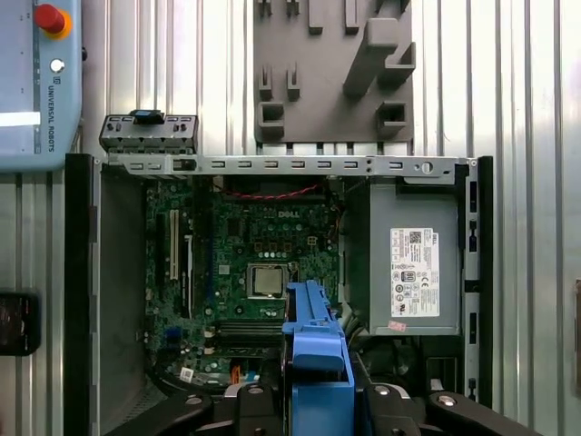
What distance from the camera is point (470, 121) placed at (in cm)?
47.5

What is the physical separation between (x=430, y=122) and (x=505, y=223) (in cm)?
16.7

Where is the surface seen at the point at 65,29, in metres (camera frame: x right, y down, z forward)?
(-0.270, -0.231, 0.426)

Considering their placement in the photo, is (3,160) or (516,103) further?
(516,103)

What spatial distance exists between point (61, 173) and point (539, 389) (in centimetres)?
69.5

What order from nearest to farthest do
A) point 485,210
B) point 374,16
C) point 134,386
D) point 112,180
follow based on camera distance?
1. point 485,210
2. point 112,180
3. point 134,386
4. point 374,16

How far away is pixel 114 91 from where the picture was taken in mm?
471

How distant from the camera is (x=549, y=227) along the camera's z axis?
18.64 inches

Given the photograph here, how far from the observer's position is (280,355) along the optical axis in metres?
0.146

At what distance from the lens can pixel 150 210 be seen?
17.78 inches

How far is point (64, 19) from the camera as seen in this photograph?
0.421 m

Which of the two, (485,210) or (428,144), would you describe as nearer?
(485,210)

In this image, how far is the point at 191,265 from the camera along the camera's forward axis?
14.95 inches

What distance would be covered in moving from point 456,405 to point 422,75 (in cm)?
46.5

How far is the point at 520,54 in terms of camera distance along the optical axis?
0.476 metres

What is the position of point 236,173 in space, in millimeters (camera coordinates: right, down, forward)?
(-45, -41, 298)

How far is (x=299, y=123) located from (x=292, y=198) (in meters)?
0.099

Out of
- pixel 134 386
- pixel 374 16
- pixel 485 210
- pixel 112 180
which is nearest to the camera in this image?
pixel 485 210

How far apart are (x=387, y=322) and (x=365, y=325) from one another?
0.024 meters

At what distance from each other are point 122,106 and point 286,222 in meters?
0.266

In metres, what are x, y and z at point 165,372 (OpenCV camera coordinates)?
(-0.137, 0.164, 0.390)

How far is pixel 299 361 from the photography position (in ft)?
0.404

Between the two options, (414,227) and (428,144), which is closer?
(414,227)
